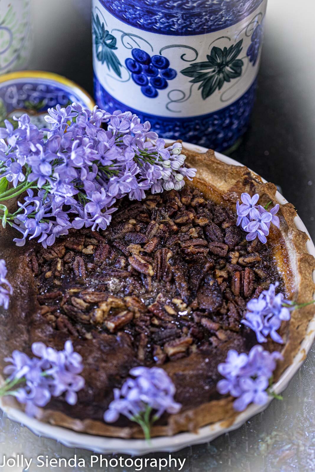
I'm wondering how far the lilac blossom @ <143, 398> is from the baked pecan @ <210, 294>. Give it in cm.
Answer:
The distance is about 11.8 centimetres.
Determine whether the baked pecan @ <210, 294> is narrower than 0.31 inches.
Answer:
No.
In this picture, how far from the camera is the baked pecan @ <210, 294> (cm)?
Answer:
It's 62.3 centimetres away.
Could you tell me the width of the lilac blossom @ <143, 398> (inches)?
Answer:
Looks like 2.0 inches.
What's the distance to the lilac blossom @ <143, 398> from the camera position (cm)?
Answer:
It's roughly 53.7 centimetres from the lens.
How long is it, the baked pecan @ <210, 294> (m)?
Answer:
It's 0.029 metres long.
